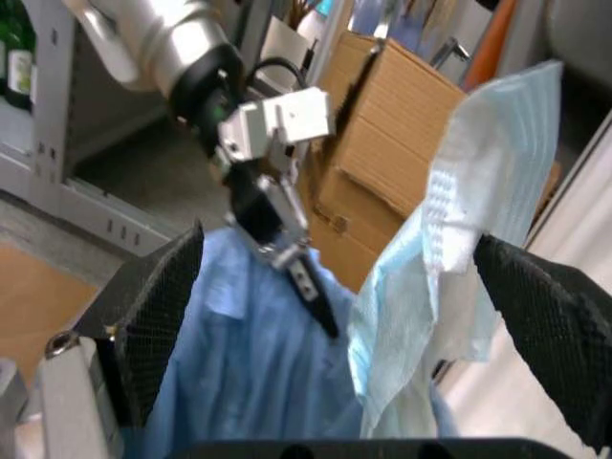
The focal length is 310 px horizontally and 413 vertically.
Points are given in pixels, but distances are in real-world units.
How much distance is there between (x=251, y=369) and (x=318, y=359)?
2.27 inches

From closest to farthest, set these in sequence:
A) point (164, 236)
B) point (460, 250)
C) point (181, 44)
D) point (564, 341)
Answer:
point (564, 341) → point (460, 250) → point (181, 44) → point (164, 236)

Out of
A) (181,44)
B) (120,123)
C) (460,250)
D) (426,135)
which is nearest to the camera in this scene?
(460,250)

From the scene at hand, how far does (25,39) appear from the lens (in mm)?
715

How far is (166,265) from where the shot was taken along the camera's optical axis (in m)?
0.092

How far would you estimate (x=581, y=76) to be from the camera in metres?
0.672

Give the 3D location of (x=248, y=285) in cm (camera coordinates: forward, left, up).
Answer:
(24.6, 4.4, -3.2)

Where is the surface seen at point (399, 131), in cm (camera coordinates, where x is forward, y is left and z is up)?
(52.6, -16.2, 12.8)

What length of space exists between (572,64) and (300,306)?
30.12 inches

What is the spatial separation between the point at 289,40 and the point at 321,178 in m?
3.028

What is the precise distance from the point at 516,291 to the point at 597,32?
836 millimetres

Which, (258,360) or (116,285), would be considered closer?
(116,285)

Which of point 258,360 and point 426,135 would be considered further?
point 426,135

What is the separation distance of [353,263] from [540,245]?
1.009ft

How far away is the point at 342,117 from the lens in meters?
0.578

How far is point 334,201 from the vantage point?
0.585 m

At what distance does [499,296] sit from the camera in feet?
0.342

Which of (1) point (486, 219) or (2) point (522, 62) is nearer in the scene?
(1) point (486, 219)

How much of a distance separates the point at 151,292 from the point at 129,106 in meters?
0.907

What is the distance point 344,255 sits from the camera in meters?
0.614

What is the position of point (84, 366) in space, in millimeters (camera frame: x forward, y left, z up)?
(62, 44, -20)

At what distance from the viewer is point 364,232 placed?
596mm

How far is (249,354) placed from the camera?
0.262 meters
